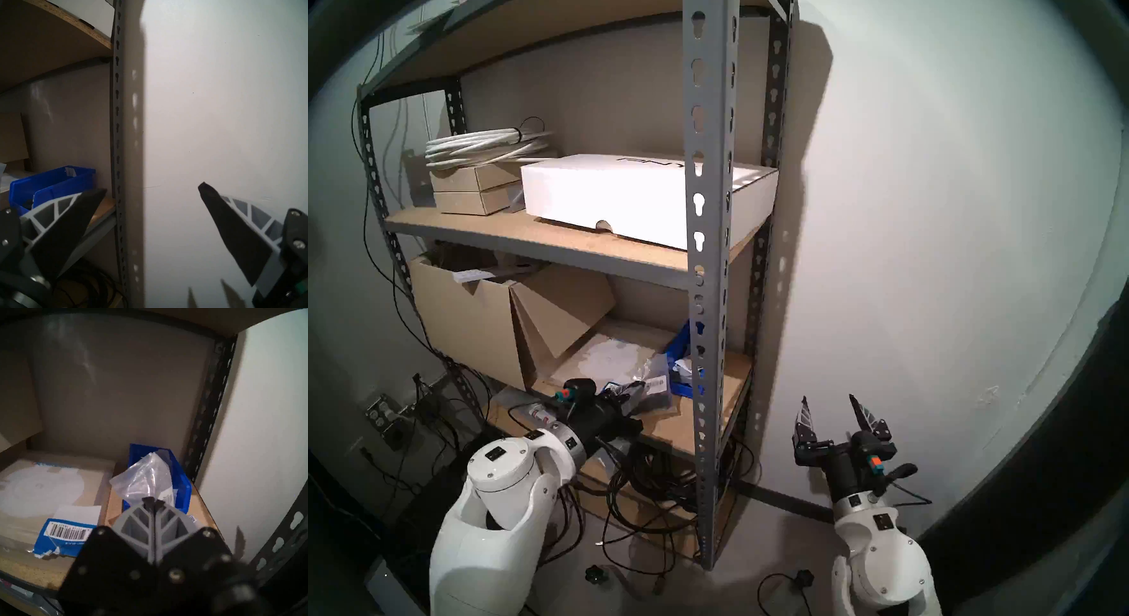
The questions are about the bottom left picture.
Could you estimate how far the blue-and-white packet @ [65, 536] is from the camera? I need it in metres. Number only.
0.136
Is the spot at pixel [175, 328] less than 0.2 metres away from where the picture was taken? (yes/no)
No
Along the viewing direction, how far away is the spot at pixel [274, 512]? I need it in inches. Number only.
22.6
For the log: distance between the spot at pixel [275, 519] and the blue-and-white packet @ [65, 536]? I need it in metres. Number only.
0.804
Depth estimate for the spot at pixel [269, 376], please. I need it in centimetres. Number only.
35.2
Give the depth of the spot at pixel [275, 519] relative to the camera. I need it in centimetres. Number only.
59.5
